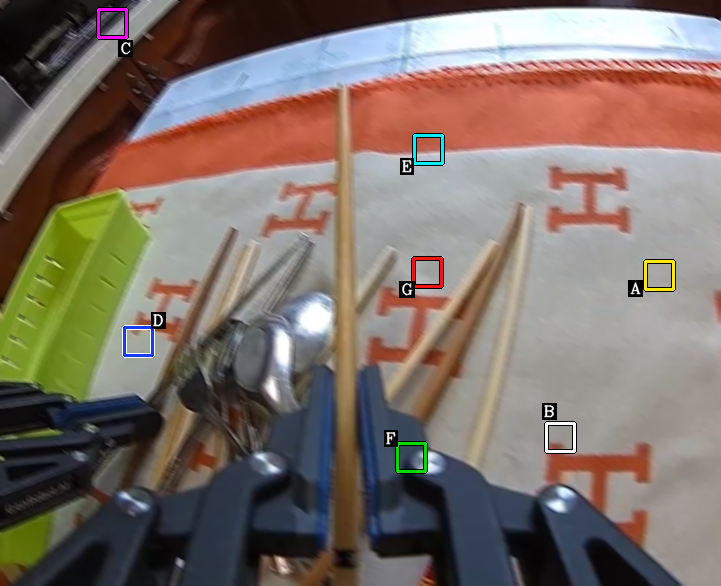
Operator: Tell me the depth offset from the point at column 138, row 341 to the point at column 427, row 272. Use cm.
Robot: -4.6 centimetres
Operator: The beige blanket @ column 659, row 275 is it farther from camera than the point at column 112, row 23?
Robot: No
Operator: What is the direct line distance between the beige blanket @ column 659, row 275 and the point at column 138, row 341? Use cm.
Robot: 31.2 centimetres
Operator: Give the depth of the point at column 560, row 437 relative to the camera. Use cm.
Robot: 15.7 centimetres
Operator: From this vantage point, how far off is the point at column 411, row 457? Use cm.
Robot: 8.2 centimetres
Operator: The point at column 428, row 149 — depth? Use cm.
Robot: 25.9 centimetres
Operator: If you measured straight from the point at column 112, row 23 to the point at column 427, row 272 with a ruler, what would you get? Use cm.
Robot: 69.3 centimetres
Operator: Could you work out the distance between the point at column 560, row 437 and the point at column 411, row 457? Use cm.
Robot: 10.8 centimetres
